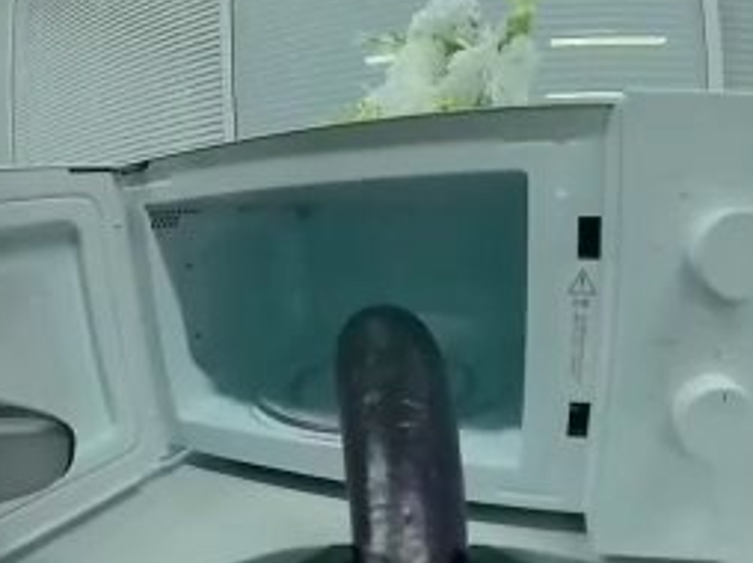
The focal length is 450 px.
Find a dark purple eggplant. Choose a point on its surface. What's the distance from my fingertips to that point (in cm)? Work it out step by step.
Where the fingertips would meet: pixel (383, 540), depth ≈ 10.7 cm
Dark purple eggplant: pixel (401, 463), depth ≈ 12.0 cm
Ahead = object depth - fingertip depth = 12.0 - 10.7 = 1.3 cm
Right of the fingertips ≈ 0.4 cm
Down from the fingertips ≈ -1.6 cm
Total distance = √(ahead² + right² + down²) = √(1.3² + 0.4² + (-1.6)²) = 2.1 cm
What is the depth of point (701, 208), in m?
0.171
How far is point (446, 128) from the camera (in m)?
0.226
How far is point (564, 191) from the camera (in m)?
0.218
